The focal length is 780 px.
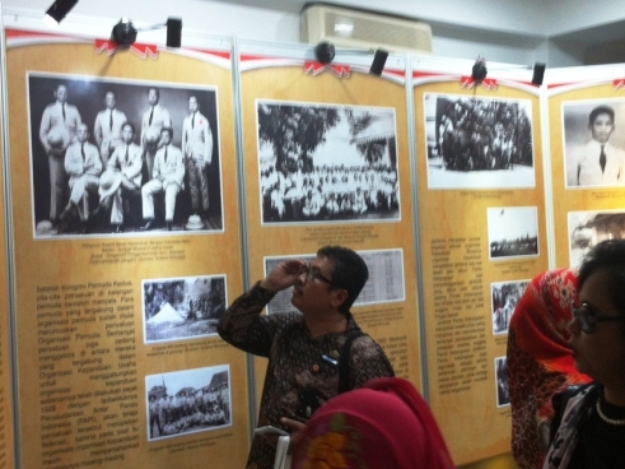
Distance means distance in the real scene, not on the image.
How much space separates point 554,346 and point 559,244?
2.20 m

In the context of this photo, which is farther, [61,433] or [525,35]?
[525,35]

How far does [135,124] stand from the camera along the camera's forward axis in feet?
11.2

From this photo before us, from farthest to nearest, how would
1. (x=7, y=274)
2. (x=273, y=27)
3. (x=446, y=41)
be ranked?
1. (x=446, y=41)
2. (x=273, y=27)
3. (x=7, y=274)

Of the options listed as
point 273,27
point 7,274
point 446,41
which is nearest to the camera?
point 7,274

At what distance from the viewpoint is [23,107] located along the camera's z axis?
10.3 feet

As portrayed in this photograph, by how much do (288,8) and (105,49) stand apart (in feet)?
5.31

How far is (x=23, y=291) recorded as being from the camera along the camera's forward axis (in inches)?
123

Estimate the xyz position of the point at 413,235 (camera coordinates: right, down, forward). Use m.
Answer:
(0.55, 0.00, 4.35)

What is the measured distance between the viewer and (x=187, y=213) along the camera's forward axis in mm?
3540

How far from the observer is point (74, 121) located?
3.26m

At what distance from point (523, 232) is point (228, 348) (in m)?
2.13

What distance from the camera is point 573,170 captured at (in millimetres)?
5031

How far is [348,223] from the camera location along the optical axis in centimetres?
411

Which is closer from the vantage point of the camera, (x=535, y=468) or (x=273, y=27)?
(x=535, y=468)

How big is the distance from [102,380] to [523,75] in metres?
3.20

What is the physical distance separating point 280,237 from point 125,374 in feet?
3.32

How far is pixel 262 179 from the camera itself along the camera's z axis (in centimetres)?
383

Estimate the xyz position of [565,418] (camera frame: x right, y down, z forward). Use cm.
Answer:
(56, 40, 176)

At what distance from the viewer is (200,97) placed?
11.8 ft

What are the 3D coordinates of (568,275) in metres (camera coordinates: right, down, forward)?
(0.94, 0.15, 2.92)

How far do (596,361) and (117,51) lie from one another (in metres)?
2.49

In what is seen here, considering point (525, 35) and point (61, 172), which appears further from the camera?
point (525, 35)
